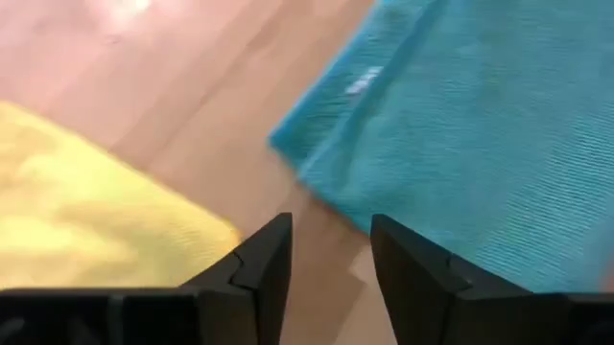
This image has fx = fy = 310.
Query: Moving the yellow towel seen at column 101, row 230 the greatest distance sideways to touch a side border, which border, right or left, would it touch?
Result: Right.
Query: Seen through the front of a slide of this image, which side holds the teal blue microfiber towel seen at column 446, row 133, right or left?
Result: Right.
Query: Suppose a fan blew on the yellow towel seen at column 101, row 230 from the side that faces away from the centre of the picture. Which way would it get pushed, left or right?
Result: Right.
